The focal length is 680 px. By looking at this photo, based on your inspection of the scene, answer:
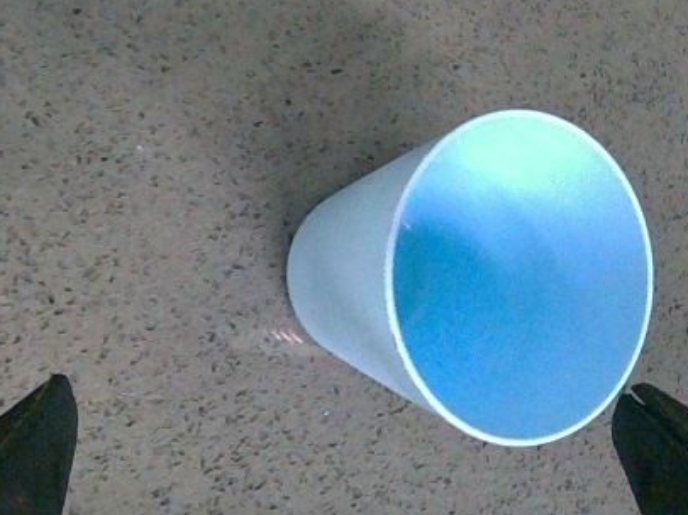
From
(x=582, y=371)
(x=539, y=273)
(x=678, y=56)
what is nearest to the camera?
(x=582, y=371)

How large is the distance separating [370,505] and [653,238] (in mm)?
167

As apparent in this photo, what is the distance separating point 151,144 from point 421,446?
0.14 metres

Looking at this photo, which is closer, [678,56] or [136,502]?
[136,502]

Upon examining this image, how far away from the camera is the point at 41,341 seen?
0.598ft

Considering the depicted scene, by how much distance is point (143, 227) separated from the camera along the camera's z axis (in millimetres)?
197

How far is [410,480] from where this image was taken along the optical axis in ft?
0.78

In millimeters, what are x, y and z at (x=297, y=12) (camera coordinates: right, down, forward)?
(-16, -82, 225)

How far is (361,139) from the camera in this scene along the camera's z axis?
23.4 centimetres

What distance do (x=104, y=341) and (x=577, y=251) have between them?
0.440ft

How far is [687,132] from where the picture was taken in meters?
0.31

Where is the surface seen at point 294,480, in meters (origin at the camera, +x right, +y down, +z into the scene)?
(-0.016, 0.072, 0.217)

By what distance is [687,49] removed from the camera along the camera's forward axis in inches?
12.47

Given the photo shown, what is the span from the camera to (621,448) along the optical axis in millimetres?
105

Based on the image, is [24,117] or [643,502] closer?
[643,502]

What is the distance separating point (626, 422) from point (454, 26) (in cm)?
18.8

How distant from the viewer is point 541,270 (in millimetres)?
197

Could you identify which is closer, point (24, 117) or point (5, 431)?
point (5, 431)

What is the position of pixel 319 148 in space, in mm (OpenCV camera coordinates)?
(-9, -36, 226)

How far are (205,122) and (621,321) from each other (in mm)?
130

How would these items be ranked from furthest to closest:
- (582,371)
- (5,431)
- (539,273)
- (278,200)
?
(278,200) > (539,273) > (582,371) > (5,431)

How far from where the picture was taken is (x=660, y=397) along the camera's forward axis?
3.88 inches

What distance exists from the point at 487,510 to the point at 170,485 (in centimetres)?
11.9
